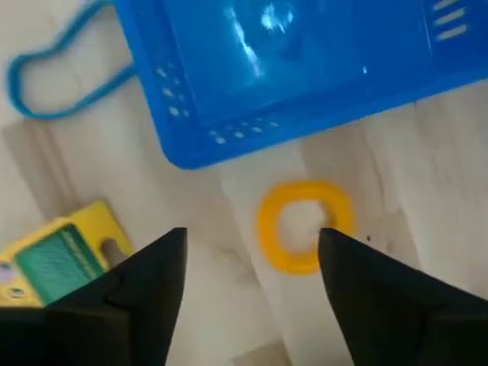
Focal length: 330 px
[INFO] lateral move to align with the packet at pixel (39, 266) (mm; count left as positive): +97
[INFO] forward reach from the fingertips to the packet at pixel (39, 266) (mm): 35
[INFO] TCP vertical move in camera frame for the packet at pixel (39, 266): down
